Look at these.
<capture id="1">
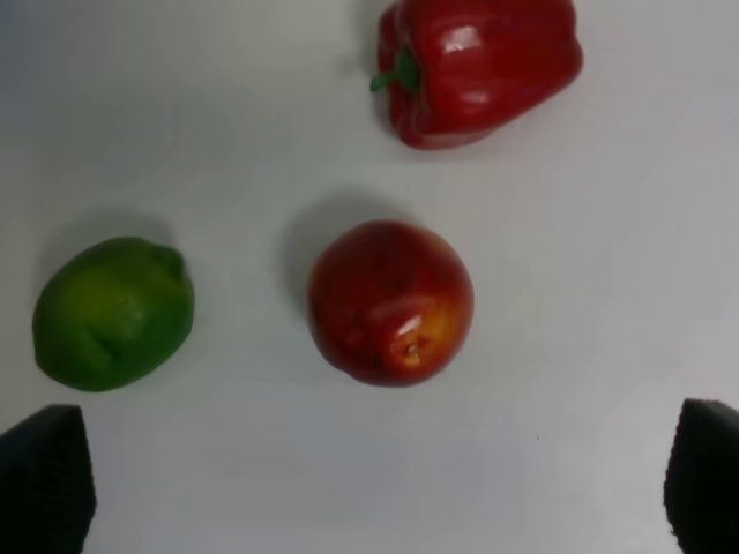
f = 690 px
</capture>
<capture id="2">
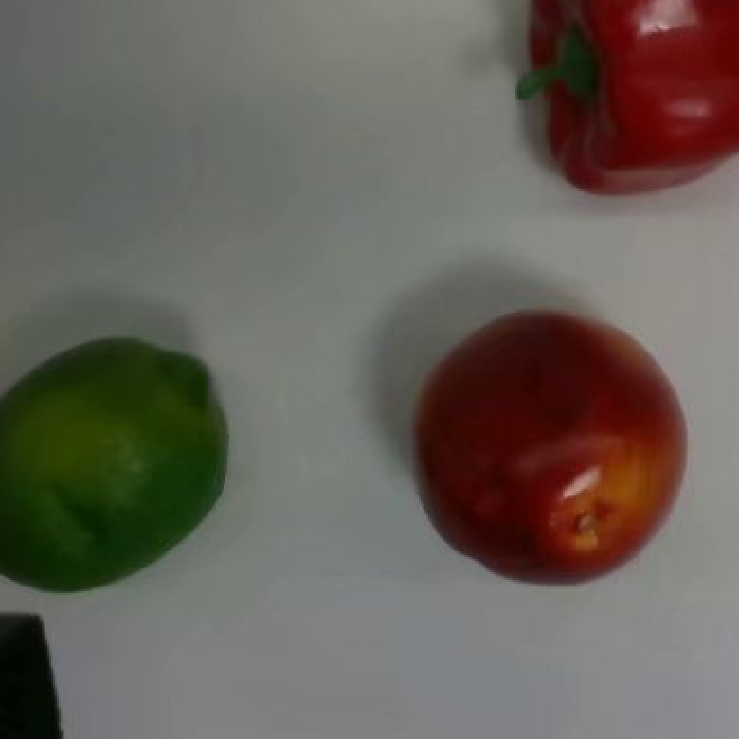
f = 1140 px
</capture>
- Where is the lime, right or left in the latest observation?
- left
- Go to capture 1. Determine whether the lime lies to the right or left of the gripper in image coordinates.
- left
